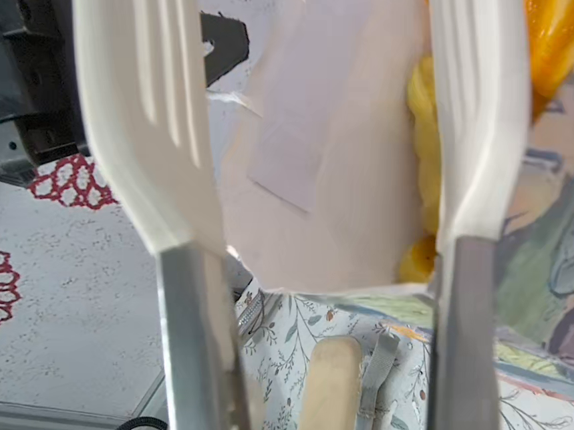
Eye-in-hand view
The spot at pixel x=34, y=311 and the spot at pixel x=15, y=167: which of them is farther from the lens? spot at pixel x=34, y=311
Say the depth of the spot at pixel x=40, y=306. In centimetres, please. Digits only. 67.2
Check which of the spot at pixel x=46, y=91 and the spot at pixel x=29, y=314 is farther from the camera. spot at pixel x=29, y=314
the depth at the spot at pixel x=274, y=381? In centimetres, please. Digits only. 55.1
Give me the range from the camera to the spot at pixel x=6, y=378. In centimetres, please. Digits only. 70.8
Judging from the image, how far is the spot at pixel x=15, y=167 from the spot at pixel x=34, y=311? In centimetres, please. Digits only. 55.0
